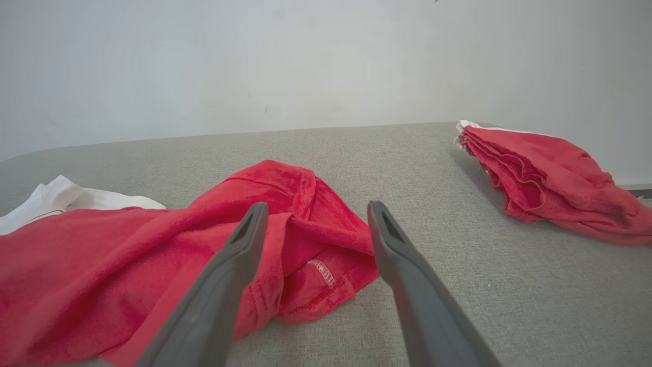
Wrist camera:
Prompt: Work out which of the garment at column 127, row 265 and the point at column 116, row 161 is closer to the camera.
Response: The garment at column 127, row 265

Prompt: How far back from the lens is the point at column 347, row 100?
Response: 592 millimeters

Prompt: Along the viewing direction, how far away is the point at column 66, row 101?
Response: 595 millimeters

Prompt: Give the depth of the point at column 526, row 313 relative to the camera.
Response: 165 millimeters

